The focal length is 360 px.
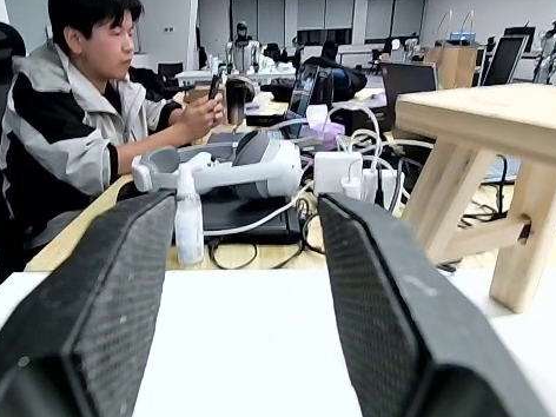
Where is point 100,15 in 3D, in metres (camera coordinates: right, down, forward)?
(-0.431, -0.469, 0.818)

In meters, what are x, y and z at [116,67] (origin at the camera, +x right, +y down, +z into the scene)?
(-0.427, -0.371, 0.894)

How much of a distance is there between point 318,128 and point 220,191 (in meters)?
0.491

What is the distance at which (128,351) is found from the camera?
0.066 meters

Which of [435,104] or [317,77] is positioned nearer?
[435,104]

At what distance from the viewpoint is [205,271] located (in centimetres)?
46.8

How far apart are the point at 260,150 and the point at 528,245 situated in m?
0.380

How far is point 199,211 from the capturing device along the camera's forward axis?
0.474m

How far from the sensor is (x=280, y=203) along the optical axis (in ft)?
2.060

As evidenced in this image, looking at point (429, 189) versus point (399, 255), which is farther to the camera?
point (429, 189)

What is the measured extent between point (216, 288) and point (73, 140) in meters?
0.588

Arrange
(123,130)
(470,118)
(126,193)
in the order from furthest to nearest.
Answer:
(123,130) > (126,193) > (470,118)

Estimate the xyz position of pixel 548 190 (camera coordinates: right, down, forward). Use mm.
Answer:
(238, -17, 338)

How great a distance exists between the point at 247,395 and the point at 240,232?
0.263m

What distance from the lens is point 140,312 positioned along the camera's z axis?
7.2 centimetres

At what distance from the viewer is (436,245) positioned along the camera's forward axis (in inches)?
10.51

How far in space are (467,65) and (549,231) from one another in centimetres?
110.3

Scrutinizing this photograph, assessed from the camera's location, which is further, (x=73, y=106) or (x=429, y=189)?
(x=73, y=106)

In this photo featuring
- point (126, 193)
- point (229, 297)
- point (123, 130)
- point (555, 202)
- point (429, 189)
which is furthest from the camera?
point (123, 130)

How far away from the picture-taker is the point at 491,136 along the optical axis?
0.195 meters

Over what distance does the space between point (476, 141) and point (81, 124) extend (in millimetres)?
856

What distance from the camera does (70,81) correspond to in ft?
2.718

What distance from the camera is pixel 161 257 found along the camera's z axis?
8.7cm
